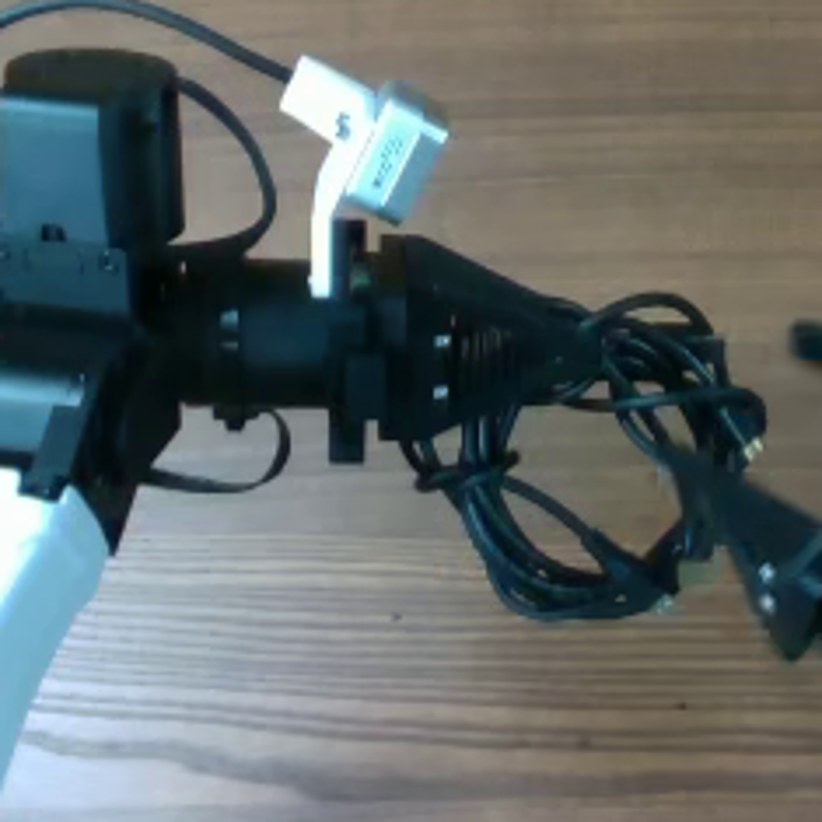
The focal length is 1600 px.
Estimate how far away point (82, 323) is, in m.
0.547
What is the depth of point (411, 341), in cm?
58.3
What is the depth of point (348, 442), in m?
0.571
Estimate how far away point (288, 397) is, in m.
0.589
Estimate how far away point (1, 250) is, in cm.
53.8
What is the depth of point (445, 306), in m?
0.583
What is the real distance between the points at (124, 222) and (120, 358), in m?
0.058
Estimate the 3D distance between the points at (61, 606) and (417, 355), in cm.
16.3
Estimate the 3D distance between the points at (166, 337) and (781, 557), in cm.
22.6
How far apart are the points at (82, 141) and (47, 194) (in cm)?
2.3
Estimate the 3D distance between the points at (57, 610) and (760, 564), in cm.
22.5
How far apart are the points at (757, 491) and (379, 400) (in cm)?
17.9
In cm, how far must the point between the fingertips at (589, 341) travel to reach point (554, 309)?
1.9
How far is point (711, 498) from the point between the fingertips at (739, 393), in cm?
4.1
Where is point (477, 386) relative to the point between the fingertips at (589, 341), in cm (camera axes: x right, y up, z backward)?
-4.2, -1.8, 1.2
